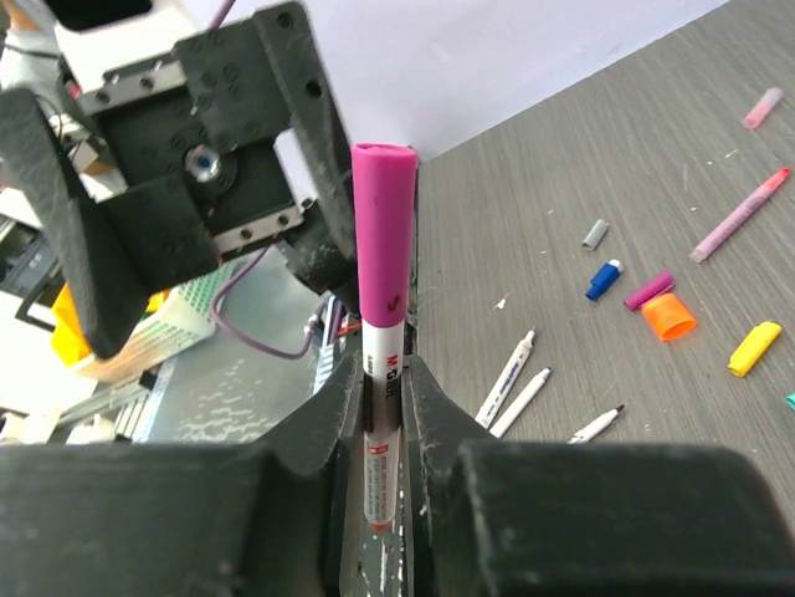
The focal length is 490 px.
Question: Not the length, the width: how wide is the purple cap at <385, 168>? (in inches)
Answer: It's about 0.4 inches across.

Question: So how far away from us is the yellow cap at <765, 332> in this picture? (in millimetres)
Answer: About 329 millimetres from the camera.

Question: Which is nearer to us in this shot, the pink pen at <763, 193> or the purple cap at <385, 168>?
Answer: Should be the purple cap.

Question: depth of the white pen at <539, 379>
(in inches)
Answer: 16.2 inches or so.

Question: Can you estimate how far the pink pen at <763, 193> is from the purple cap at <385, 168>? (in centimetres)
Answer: The distance is about 43.2 centimetres.

